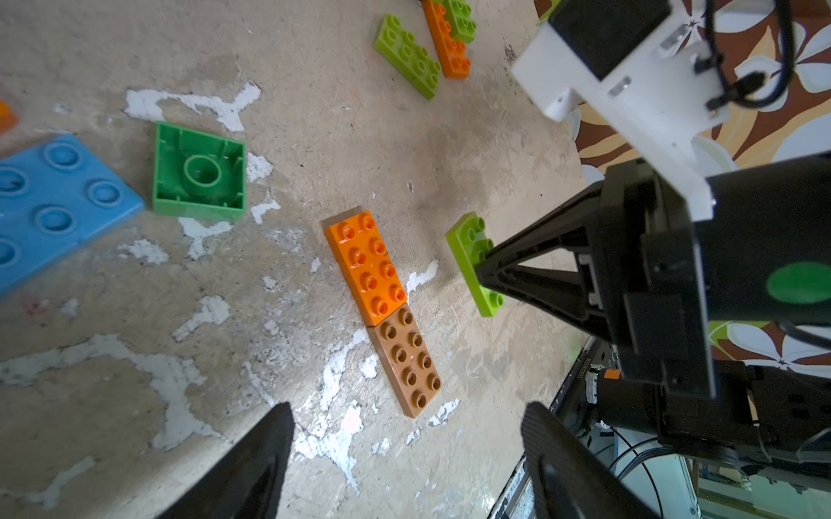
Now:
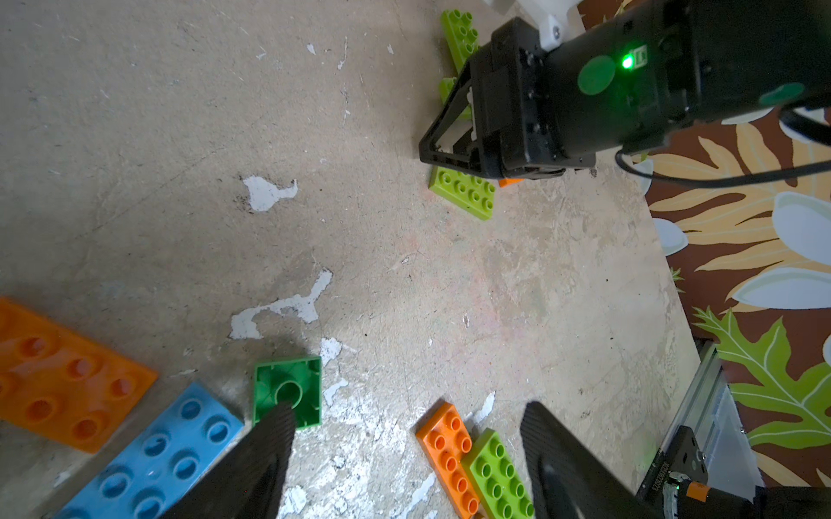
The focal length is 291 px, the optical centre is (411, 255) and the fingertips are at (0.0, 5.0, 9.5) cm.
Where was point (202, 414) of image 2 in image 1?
[81, 170]
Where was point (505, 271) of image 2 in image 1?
[449, 155]
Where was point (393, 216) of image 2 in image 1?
[333, 60]
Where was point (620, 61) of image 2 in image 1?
out of view
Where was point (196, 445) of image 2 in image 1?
[73, 202]
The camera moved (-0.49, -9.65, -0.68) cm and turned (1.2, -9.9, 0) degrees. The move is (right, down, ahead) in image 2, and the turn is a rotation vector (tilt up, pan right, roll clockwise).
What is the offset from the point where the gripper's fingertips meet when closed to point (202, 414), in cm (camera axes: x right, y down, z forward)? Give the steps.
Match in image 1: (81, 170)
Lens distortion: small
Without the rotation = (81, 170) rotated by (-1.2, 9.9, 0) degrees = (179, 189)
Shift in y = 189 − 414 = -225 px
Pixels from centre = 189 − 255 = -66 px
Depth = (focal length × move down − pixels from centre × move ahead) / shift = (291 × (-9.65) − (-66) × (-0.68)) / (-225) = (-2808.15 − 44.88) / (-225) = -2853.03 / (-225) = 12.7 cm
Right of the camera ≈ -9.1 cm
Down from the camera ≈ 6.5 cm
From the fingertips = (right, down, depth) − fingertips = (-9.1, 6.5, 12.7) − (0.0, 5.0, 9.5) = (-9.1, 1.5, 3.2) cm
Between the fingers? no
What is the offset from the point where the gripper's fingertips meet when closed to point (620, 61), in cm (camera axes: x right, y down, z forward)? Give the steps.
Match in image 1: out of view, so can't triangulate
Depth ≈ 12.8 cm
Right of the camera ≈ 9.2 cm
Down from the camera ≈ -8.0 cm
From the fingertips = (right, down, depth) − fingertips = (9.2, -8.0, 12.8) − (0.0, 5.0, 9.5) = (9.2, -13.0, 3.3) cm
Between the fingers? no
